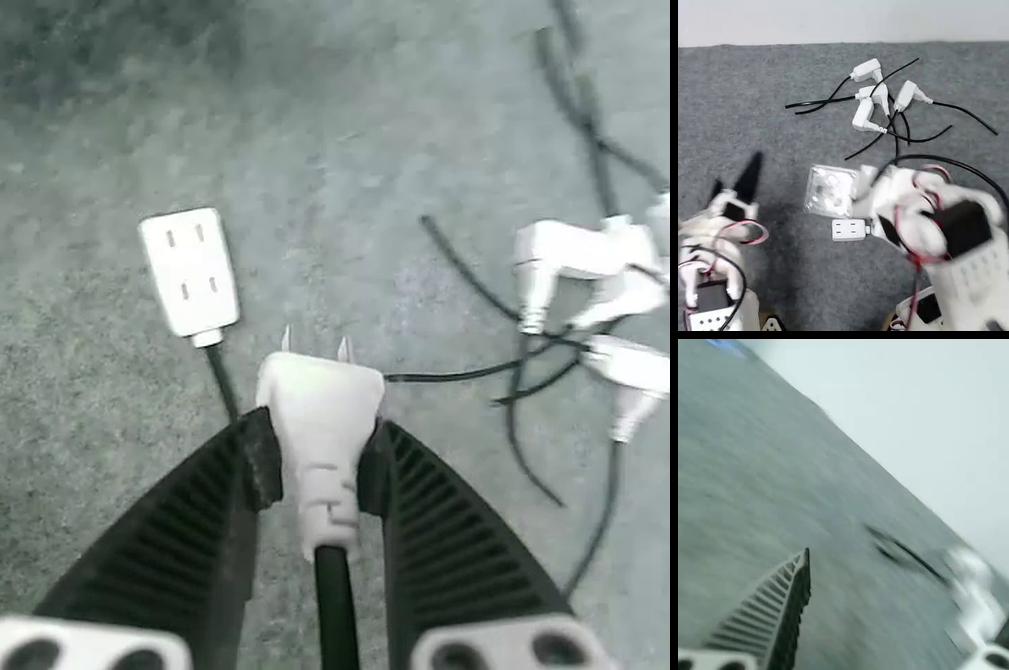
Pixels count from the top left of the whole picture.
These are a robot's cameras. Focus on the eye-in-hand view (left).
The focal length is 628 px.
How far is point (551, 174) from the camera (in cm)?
35.4
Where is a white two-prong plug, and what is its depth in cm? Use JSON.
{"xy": [318, 421], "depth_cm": 12.7}
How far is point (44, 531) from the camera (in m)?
0.259
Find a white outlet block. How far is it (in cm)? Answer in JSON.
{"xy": [189, 276], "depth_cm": 25.7}
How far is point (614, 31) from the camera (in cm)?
36.4
